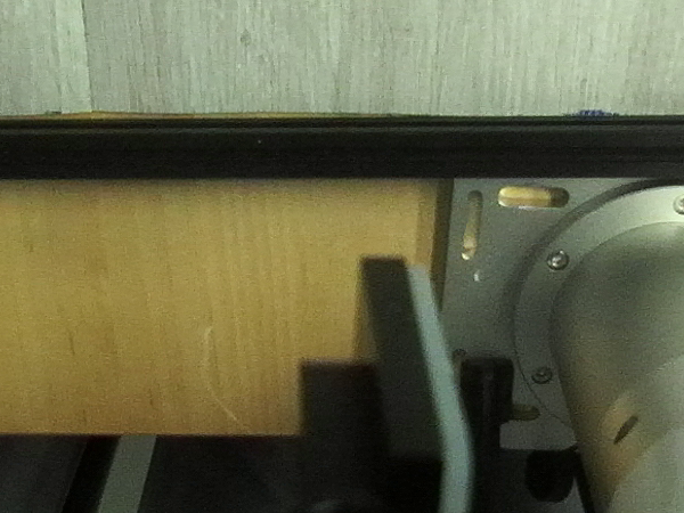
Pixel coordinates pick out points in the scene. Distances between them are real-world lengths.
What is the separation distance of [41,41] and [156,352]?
0.145m

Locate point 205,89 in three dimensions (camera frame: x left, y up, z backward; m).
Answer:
(0.055, 0.067, -0.495)

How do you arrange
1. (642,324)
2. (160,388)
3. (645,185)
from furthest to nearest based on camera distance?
(160,388) > (645,185) > (642,324)

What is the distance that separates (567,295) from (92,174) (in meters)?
0.202

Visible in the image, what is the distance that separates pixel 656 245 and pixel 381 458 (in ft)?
1.260

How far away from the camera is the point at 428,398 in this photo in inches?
4.67

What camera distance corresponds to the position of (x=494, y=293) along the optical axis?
20.68 inches

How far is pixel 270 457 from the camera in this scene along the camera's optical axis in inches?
34.53

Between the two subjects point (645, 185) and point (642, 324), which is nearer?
point (642, 324)

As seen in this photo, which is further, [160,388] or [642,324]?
[160,388]

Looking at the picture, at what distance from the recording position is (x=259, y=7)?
0.482 metres

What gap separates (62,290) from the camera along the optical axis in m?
0.533

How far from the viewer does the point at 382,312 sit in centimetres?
13.1

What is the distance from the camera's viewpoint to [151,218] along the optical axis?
51.9cm

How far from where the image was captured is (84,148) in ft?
1.617

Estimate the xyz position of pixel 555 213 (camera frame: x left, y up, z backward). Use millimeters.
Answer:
(-87, 17, -514)

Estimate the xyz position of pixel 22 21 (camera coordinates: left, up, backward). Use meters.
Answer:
(0.127, 0.093, -0.484)

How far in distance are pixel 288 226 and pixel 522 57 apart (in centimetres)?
11.7

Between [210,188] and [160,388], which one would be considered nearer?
[210,188]

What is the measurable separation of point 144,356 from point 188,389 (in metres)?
0.025

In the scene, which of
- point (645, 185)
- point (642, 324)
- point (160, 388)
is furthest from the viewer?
point (160, 388)

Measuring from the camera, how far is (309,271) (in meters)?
0.528

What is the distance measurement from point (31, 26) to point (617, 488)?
0.926ft
